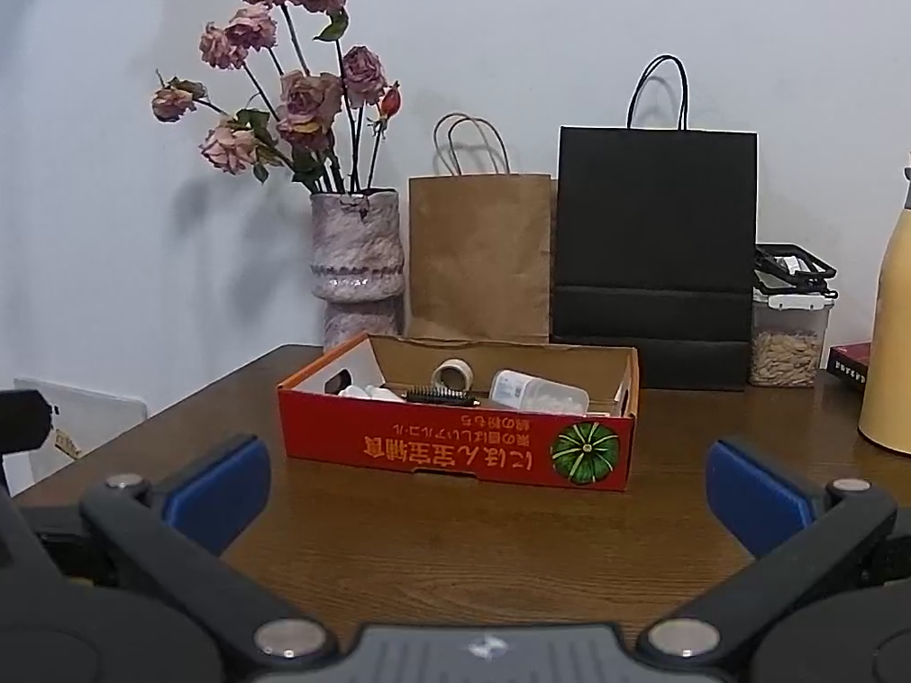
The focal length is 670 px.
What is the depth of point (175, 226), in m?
1.074
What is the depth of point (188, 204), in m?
1.061
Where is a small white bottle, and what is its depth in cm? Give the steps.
Location: (521, 390)
Endpoints: (491, 383), (587, 409)
Size in pixels = √((587 - 491)² + (409 - 383)²) = 99 px
Real size ≈ 9.9 cm
Distance from the camera = focal length × real size / size in pixels = 670 × 9.9 / 99 = 67.0 cm
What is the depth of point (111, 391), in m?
1.167
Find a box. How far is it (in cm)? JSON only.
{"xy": [390, 435], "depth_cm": 58.3}
